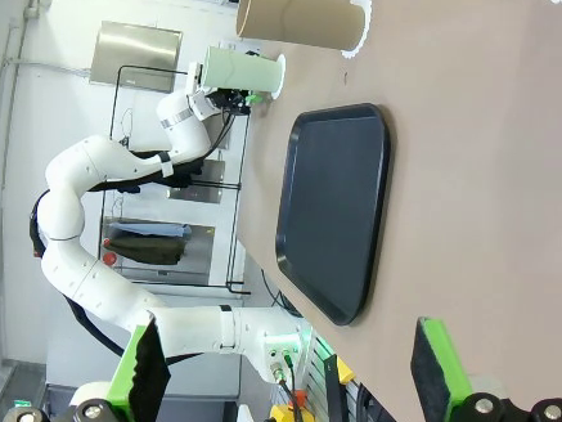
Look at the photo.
(1) Quick one: depth of pixel (x=8, y=220)? Use meters. Roughly is fine. Digits only.
Solution: 3.8
(2) please estimate depth for pixel (x=260, y=225)
Use meters. Roughly is fine. Digits only.
Solution: 1.0
(3) How far is it from pixel (x=109, y=210) over to pixel (x=28, y=283)? Use meters. Roughly is fine. Digits only.
Solution: 1.1
(4) Quick check: how far is pixel (x=8, y=220) from pixel (x=28, y=330)? Use meters. Roughly is fine. Digits only.
Solution: 1.1
(5) Which of these is closer to the viewer: pixel (x=28, y=330) or pixel (x=282, y=277)?
Solution: pixel (x=282, y=277)
(6) Guess how far pixel (x=109, y=210) is from the lens. Use meters. Roughly is fine. Digits only.
Solution: 4.1
(7) What's the depth to pixel (x=4, y=158)? Use meters. Roughly is fine. Digits only.
Solution: 3.7
(8) How far off is pixel (x=28, y=283) from whoever took this picture? Use meters. Roughly is fine. Digits only.
Solution: 3.9
